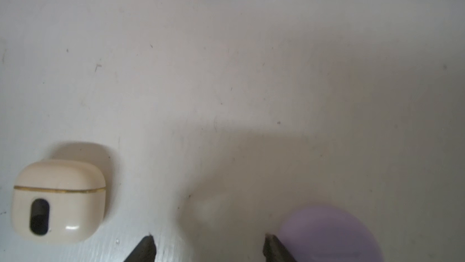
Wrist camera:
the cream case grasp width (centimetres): 5.1
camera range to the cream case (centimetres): 10.3
